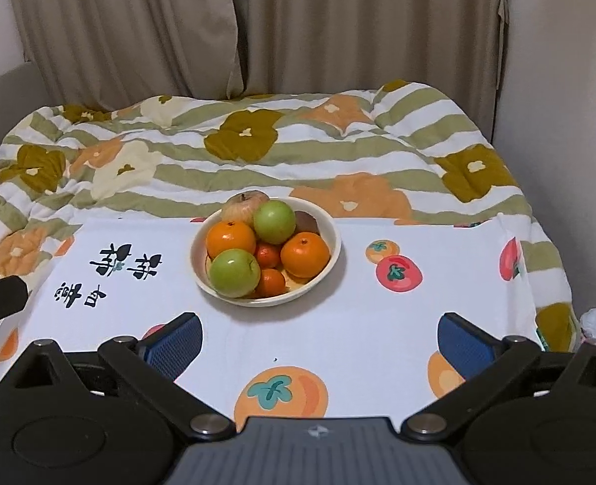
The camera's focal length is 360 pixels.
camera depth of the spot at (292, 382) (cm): 36.0
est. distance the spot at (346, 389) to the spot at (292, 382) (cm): 5.5
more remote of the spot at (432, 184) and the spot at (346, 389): spot at (432, 184)
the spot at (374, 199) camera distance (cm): 84.4
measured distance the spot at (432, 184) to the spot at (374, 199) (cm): 15.6
